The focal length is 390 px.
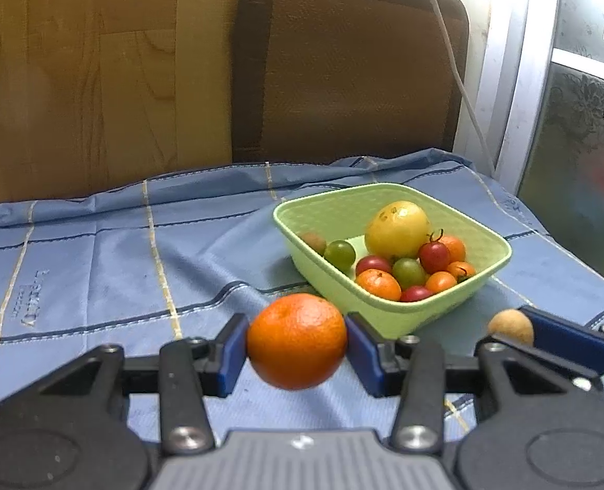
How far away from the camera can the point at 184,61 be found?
0.409m

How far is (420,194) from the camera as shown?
16.03 inches

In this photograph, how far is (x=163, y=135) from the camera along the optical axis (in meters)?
0.445

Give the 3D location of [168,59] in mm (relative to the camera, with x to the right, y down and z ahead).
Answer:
(-157, -217, 399)

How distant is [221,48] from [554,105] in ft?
1.645

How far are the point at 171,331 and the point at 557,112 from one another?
0.606 m

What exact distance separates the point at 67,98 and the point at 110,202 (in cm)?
13.9

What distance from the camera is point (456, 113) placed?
1.996 ft

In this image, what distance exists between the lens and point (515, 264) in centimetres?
39.3

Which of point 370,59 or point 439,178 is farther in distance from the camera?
point 439,178

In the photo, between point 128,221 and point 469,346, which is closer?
point 469,346

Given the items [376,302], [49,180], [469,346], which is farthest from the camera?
[49,180]

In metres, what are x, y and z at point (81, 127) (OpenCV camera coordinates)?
(-0.265, -0.139, 0.396)

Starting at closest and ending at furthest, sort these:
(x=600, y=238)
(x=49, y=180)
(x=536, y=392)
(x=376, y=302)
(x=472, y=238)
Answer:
(x=536, y=392) < (x=376, y=302) < (x=472, y=238) < (x=49, y=180) < (x=600, y=238)

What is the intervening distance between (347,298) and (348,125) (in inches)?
13.00

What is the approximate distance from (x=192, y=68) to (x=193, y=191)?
0.152 metres

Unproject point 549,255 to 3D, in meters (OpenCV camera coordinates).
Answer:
(0.308, 0.016, 0.414)

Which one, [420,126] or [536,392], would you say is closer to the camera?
[536,392]

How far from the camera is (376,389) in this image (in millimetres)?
101

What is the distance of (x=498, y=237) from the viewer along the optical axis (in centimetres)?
33.0

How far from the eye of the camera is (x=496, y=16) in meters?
0.524

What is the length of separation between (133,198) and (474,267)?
38.8cm

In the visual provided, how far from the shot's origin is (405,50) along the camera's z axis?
1.637 ft
